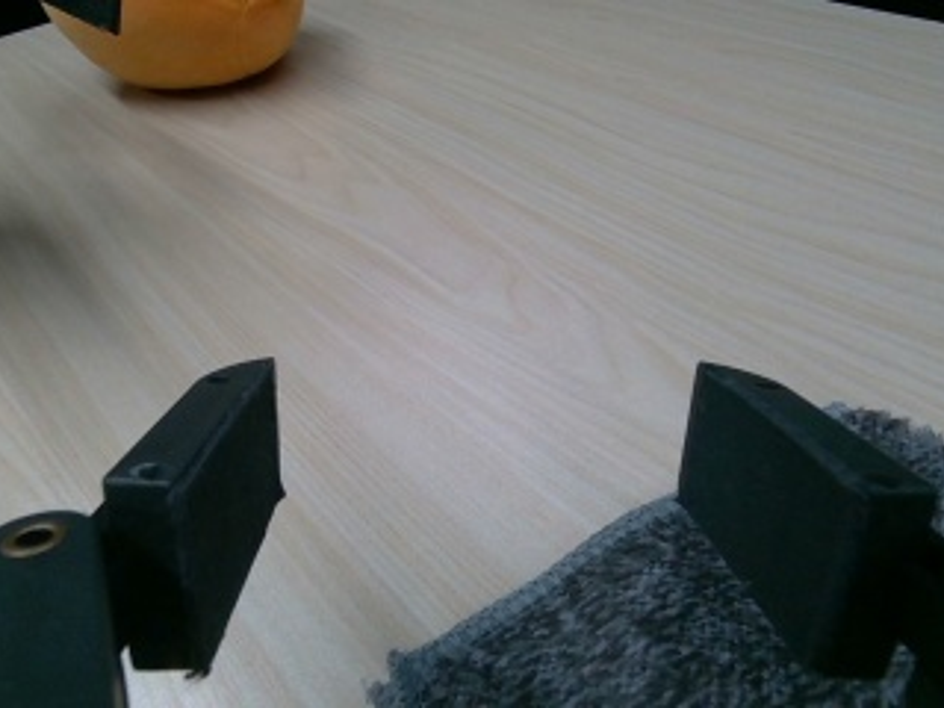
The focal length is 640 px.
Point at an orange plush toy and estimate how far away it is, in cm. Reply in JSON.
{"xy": [190, 42], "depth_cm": 34.5}
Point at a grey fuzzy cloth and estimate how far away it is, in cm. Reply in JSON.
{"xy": [632, 626], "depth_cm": 12.9}
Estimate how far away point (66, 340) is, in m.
0.238
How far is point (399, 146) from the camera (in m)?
0.322
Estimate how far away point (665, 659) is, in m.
0.123
